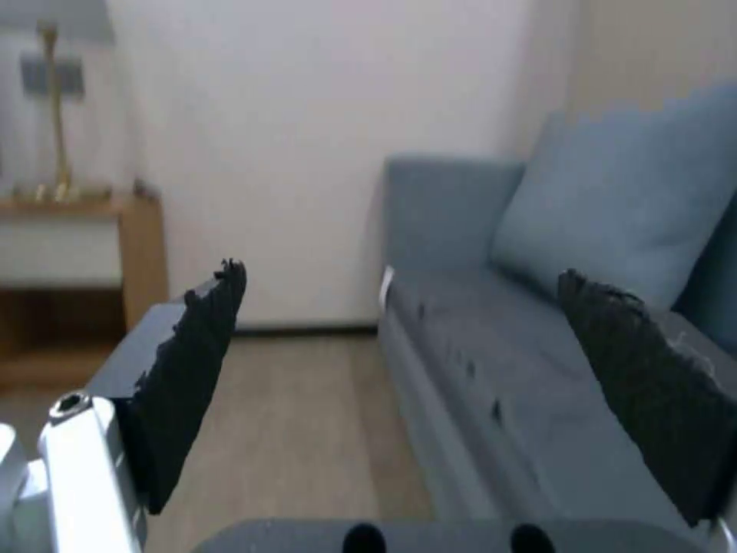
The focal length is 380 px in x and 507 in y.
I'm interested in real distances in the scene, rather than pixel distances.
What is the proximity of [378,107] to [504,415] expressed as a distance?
3.667 ft

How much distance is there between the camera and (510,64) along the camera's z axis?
4.945ft

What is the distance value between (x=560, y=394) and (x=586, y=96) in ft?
3.99

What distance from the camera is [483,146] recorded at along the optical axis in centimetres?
154.9

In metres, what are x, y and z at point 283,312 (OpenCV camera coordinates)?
(-0.357, 0.110, 1.533)

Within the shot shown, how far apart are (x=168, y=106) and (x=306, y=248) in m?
0.62

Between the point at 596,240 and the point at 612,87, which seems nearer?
the point at 596,240

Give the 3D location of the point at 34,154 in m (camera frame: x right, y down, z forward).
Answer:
(-1.164, -0.317, 1.285)

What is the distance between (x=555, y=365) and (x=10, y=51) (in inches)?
69.41

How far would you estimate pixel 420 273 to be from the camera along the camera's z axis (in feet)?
4.05

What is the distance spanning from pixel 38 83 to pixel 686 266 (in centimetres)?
192.2

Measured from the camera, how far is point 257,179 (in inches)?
56.41

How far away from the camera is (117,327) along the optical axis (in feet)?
4.51

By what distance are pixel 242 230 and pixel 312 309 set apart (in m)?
0.36

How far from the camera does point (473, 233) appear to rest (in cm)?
141.7

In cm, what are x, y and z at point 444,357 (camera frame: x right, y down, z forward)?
(14.8, 12.0, 74.9)

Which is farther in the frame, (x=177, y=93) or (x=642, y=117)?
(x=177, y=93)

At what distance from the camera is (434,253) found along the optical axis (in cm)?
141.3

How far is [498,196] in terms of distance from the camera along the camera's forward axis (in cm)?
141.5

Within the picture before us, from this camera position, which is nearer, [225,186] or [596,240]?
[596,240]

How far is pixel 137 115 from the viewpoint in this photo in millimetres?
1331
